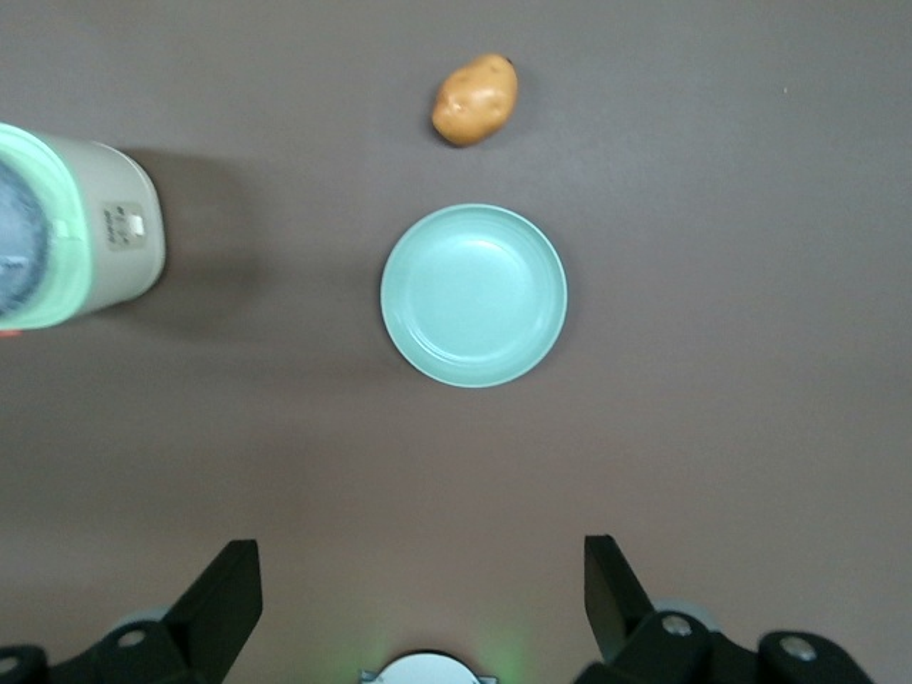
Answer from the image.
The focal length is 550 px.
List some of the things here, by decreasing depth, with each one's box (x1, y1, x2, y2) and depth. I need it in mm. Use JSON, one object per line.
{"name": "turquoise plate", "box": [380, 204, 567, 388], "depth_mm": 601}
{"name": "brown potato", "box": [432, 54, 519, 147], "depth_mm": 512}
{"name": "white plastic container", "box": [0, 124, 165, 331], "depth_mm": 438}

